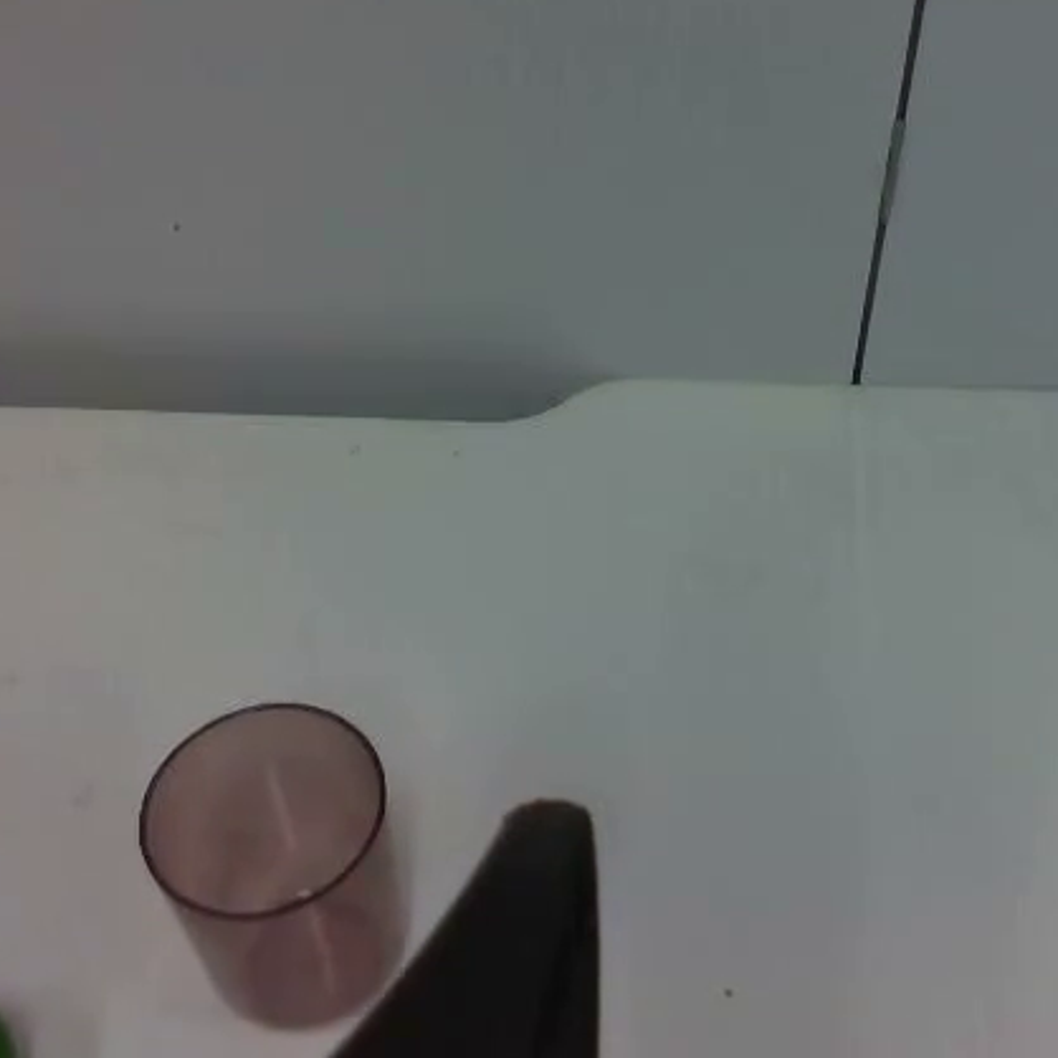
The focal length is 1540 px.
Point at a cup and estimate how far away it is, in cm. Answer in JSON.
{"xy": [267, 844], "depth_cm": 50.9}
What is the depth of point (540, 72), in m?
0.59
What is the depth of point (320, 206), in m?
0.64
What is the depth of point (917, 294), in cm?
67.8
